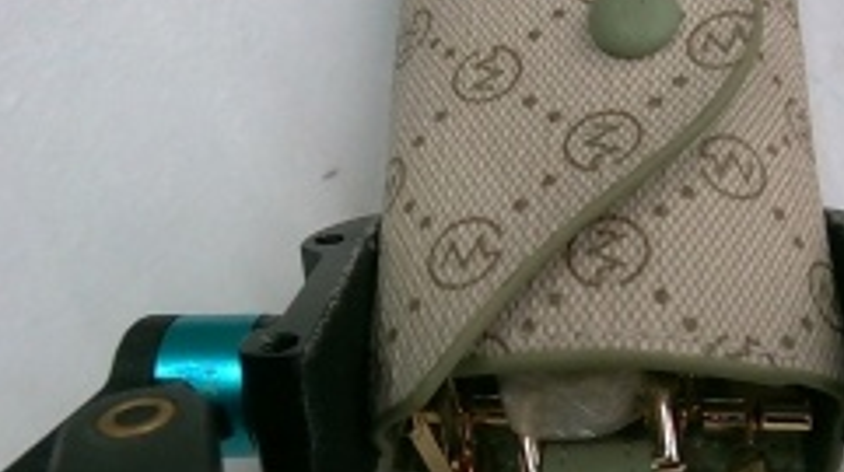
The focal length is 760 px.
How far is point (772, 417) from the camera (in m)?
0.083
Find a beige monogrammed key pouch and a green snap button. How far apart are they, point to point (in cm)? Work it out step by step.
Beige monogrammed key pouch: pixel (607, 267), depth ≈ 7.8 cm
Green snap button: pixel (632, 12), depth ≈ 8.5 cm
Difference in the image plane ≈ 2.9 cm
Depth difference = 8.5 - 7.8 = 0.7 cm
Straight-line distance = √(difference in the image plane² + depth difference²) = √(2.9² + 0.7²) = 3.0 cm
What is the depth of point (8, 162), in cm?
12.3
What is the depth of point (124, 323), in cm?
11.1
